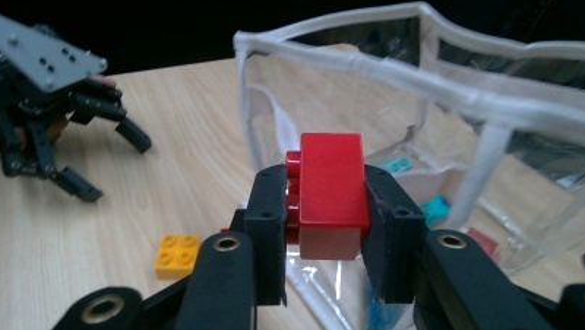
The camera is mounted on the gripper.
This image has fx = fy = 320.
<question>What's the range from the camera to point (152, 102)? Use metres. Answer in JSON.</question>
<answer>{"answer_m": 0.439}</answer>
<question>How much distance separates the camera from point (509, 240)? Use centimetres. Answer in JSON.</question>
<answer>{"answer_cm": 33.3}</answer>
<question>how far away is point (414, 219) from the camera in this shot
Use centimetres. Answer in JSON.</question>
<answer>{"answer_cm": 7.2}</answer>
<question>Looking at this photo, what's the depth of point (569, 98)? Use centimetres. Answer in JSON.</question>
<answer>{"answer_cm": 25.6}</answer>
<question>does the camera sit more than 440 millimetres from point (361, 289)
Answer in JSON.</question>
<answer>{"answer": false}</answer>
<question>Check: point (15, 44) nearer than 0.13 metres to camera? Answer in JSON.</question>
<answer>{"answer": false}</answer>
